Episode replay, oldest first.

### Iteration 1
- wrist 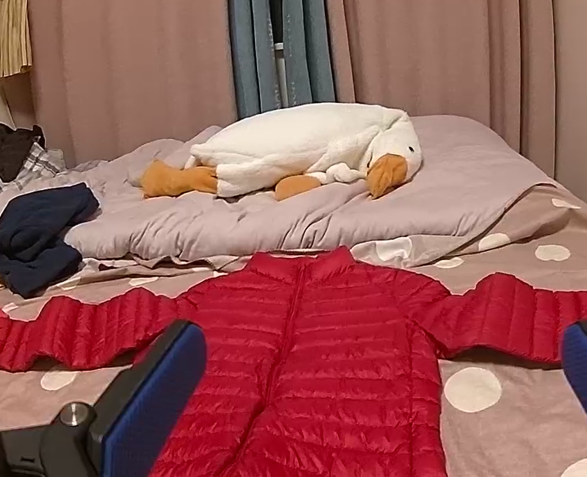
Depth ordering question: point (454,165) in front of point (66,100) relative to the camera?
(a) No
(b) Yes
b
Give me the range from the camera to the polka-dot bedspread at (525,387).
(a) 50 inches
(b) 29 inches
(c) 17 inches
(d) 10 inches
c
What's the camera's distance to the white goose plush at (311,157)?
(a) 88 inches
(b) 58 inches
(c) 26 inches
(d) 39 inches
d

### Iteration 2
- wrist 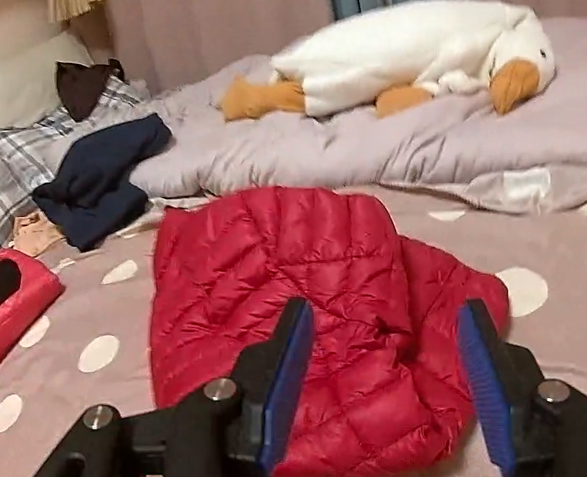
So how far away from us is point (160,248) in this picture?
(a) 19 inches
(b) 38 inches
a
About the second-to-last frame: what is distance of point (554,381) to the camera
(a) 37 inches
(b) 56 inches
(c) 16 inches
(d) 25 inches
c
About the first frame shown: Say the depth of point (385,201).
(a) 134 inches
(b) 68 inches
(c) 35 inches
c
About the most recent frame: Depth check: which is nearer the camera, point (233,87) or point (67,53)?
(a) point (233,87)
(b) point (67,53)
a
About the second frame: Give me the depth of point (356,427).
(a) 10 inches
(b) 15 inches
a
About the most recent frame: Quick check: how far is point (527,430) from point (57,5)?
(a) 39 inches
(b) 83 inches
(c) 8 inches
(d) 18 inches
b
